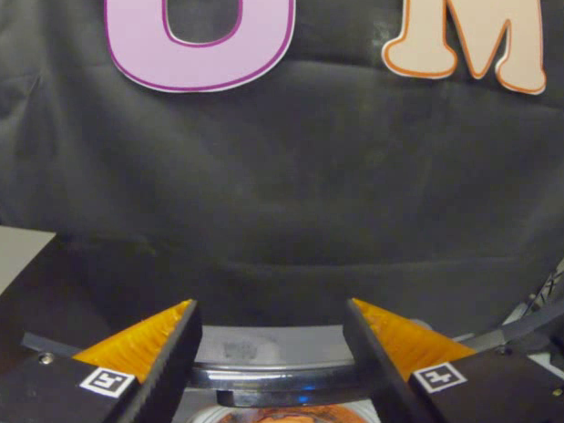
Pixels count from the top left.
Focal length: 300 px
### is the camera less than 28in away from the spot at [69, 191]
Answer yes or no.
Yes

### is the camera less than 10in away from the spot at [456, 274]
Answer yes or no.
No

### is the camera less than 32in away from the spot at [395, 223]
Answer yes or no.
Yes

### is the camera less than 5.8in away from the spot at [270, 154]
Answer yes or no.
No

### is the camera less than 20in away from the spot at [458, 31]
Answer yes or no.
Yes

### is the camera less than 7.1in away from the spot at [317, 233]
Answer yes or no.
No

